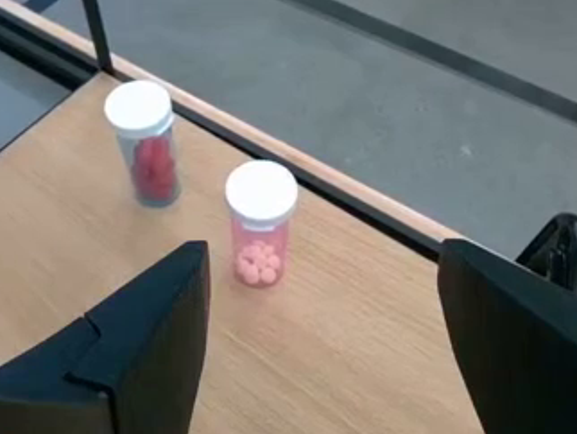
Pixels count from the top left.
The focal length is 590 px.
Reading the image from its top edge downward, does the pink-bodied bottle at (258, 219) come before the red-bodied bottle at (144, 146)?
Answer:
no
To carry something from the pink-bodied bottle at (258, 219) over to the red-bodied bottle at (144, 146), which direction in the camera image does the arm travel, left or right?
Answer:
left
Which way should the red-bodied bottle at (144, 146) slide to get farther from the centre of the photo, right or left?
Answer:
left
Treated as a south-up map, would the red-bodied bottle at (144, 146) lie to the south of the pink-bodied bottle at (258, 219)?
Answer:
yes
